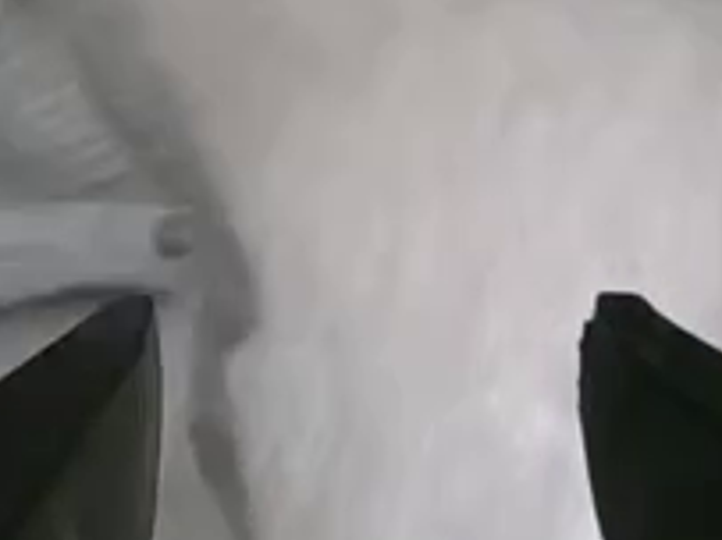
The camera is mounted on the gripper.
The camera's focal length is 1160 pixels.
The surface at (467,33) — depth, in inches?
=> 12.9 inches from the camera.
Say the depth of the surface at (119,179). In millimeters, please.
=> That's 304 millimeters.
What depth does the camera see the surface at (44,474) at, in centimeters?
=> The surface at (44,474) sits about 6.9 centimeters away.
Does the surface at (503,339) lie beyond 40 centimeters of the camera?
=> no
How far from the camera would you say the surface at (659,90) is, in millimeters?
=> It's 323 millimeters away.
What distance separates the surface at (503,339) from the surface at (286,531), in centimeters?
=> Around 7.3 centimeters.
